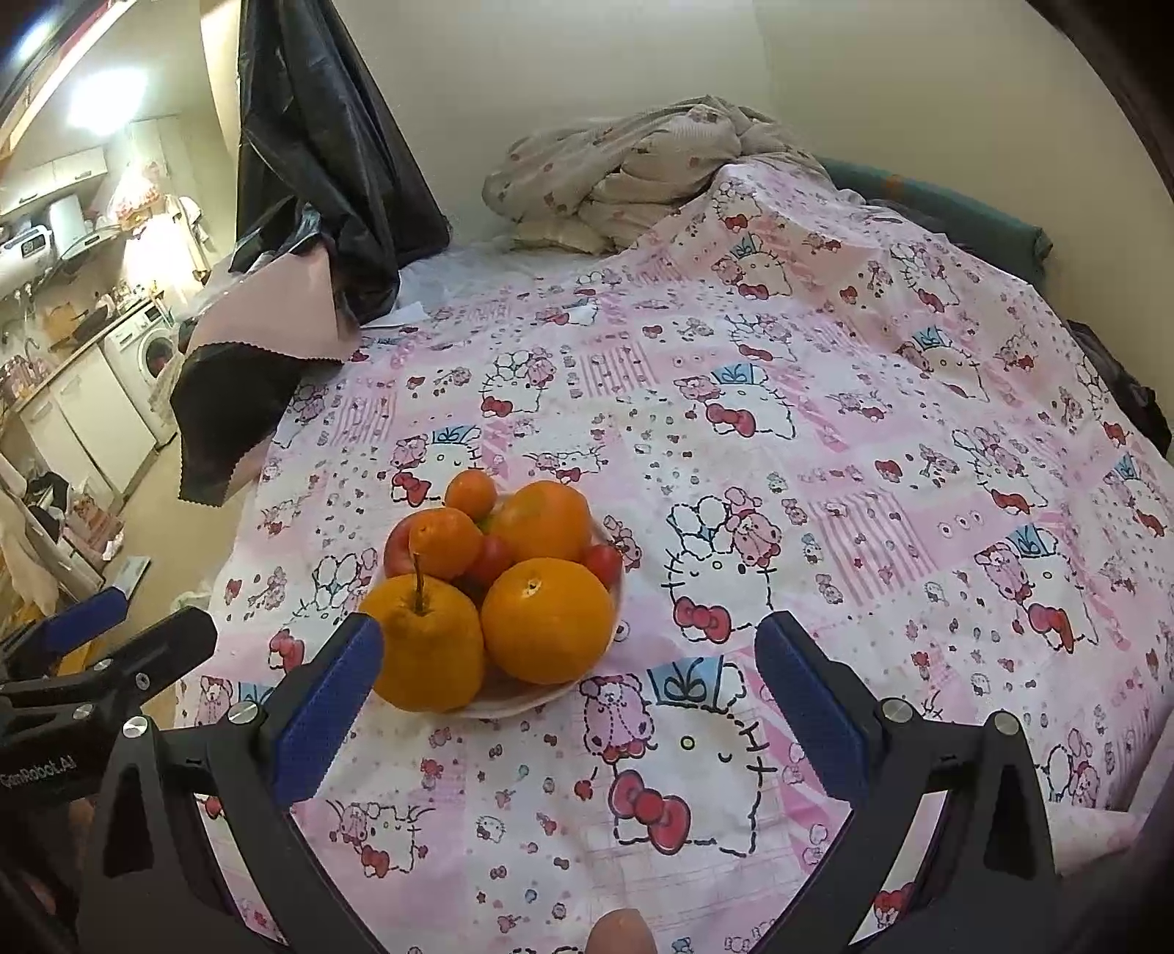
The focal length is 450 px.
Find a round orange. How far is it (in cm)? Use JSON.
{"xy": [548, 617], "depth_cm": 23.7}
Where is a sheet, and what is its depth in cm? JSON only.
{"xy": [800, 405], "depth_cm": 43.1}
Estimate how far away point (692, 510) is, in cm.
37.5
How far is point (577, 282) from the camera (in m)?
0.831
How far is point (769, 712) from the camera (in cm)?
23.3
